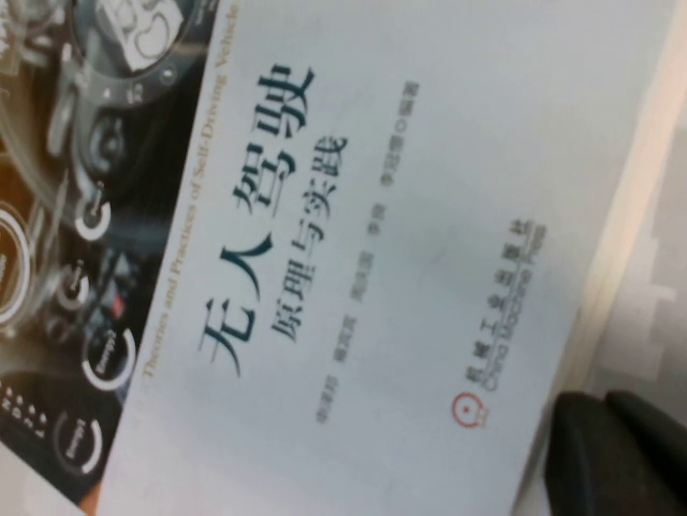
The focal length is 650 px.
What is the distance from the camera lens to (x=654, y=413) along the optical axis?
107 millimetres

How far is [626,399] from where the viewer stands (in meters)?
0.113

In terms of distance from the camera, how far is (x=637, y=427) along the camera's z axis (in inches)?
4.05

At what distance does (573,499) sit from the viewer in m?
0.100

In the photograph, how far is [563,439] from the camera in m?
0.109

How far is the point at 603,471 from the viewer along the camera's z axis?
90 millimetres
